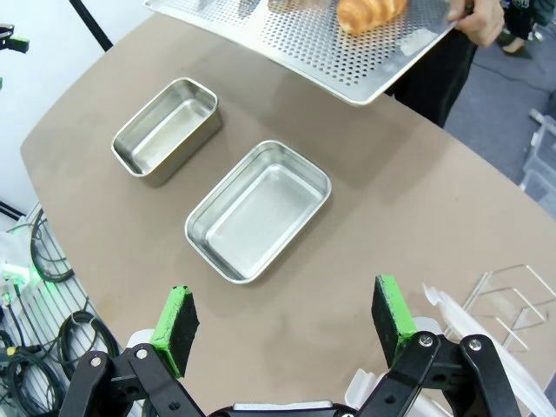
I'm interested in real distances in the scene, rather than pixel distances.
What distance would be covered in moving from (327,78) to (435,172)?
241mm

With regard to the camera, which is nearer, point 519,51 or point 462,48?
point 462,48

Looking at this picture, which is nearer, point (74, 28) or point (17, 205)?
point (74, 28)

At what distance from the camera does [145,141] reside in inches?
21.49

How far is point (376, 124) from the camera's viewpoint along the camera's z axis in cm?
48.0

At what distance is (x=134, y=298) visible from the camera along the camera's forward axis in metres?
0.445

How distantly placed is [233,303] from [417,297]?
9.78 inches

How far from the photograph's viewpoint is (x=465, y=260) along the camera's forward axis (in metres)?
0.384

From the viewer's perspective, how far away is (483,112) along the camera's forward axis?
4.648 feet

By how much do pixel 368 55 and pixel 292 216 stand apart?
0.241 m

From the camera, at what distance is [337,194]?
450mm

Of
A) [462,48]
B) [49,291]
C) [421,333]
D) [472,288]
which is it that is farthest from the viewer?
[49,291]

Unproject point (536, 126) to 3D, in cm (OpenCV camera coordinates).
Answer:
(148.2, -51.1, 132.6)

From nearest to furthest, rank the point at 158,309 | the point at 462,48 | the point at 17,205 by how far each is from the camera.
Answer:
the point at 158,309, the point at 462,48, the point at 17,205

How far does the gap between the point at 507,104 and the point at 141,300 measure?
6.477 feet

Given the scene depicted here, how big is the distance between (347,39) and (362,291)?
0.312 metres

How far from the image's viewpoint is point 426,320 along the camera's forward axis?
0.345 feet

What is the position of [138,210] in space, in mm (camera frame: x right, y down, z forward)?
(-235, -8, 497)

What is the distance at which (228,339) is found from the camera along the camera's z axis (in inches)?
15.86

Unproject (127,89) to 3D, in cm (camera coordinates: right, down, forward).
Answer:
(-34.1, -28.3, 61.9)

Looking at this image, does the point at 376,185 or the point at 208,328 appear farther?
the point at 376,185

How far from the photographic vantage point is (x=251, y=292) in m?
0.421

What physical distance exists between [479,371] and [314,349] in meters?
0.336
